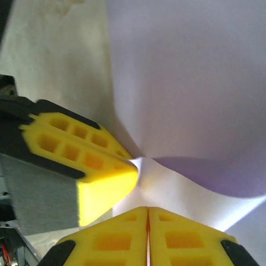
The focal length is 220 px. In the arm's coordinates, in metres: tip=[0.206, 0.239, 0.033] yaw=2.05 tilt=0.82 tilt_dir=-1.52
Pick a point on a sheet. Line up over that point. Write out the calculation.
Sheet: at (208, 83)
Going straight down, the gripper lands at: (183, 199)
Offset right in the picture ≈ 0.012 m
Offset up in the picture ≈ 0.057 m
Picture right, in the arm's axes = (cos(yaw), sin(yaw)) = (cos(2.05), sin(2.05)) = (-0.461, 0.887)
Picture up, in the arm's axes = (-sin(yaw), cos(yaw)) = (-0.887, -0.461)
Move = offset right × picture right + offset up × picture up = 0.012 × (-0.461, 0.887) + 0.057 × (-0.887, -0.461) = (-0.056, -0.016) m
Target = tip + move = (0.206, 0.239) + (-0.056, -0.016) = (0.150, 0.223) m
Length of the move = √((-0.056)² + (-0.016)²) = 0.058 m
Lined up to begin with (within 0.02 m)? 0.058 ≥ 0.02, so no
